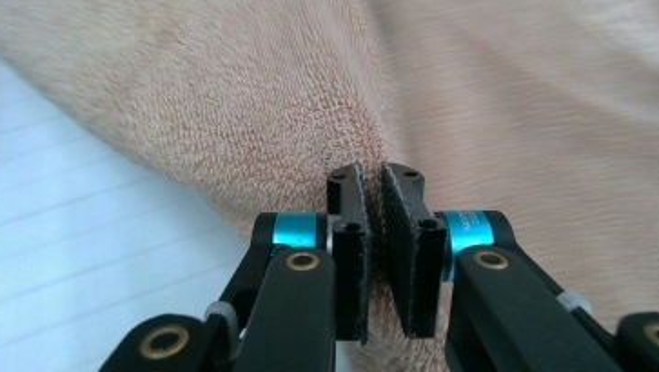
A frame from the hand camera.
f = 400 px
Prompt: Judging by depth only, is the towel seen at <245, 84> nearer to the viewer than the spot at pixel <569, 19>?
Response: Yes

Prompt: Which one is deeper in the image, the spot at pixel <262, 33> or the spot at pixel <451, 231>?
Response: The spot at pixel <262, 33>

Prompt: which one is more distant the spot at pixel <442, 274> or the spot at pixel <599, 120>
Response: The spot at pixel <599, 120>

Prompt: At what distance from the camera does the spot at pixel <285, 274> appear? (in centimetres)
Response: Around 6.7 centimetres

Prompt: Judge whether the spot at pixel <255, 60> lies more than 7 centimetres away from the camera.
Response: Yes

